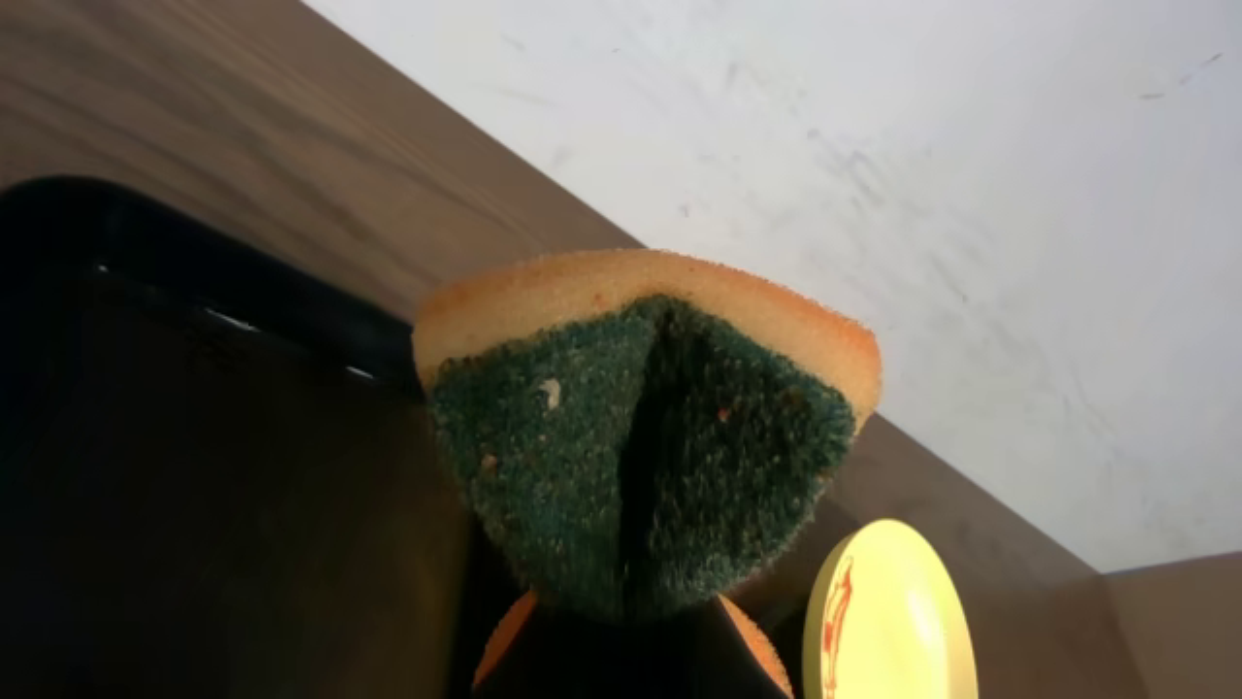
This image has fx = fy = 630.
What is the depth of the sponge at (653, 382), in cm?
6.7
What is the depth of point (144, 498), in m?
0.195
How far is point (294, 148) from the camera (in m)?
0.294
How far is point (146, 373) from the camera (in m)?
0.209
